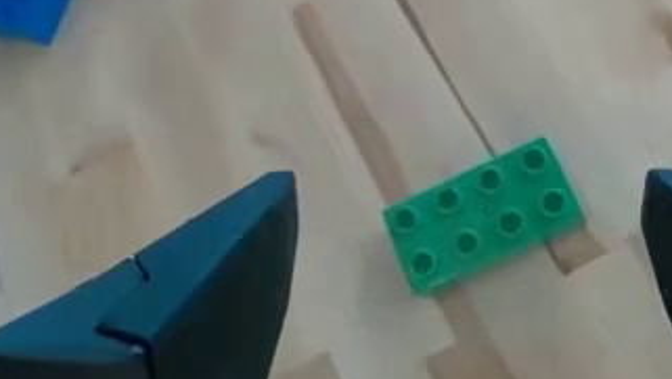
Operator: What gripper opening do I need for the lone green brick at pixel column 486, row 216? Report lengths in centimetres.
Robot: 3.3 centimetres
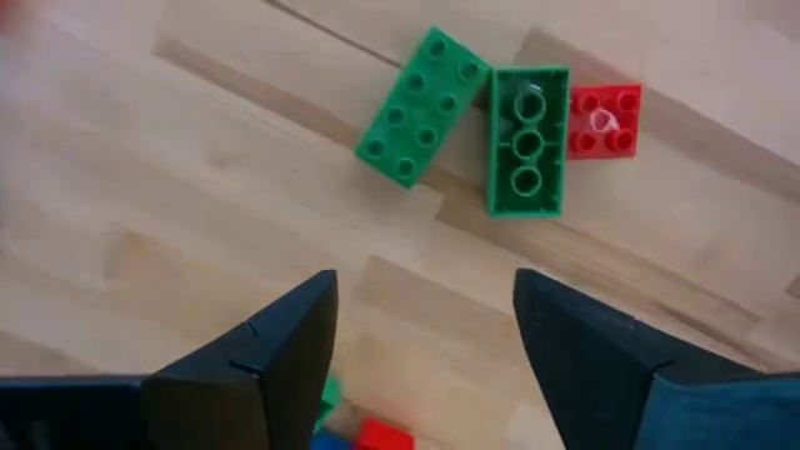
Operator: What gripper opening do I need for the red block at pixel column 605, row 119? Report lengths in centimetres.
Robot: 2.9 centimetres
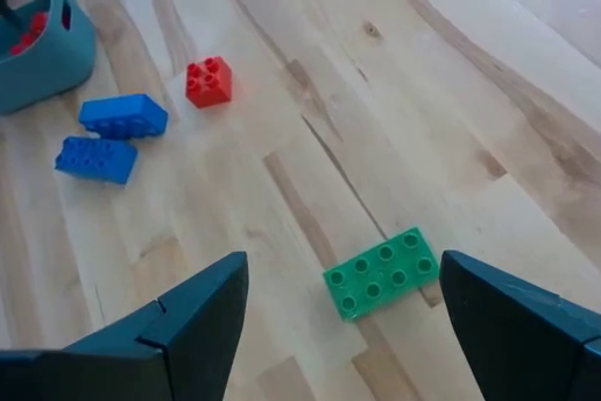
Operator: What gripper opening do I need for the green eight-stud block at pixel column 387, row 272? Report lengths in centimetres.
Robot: 3.2 centimetres
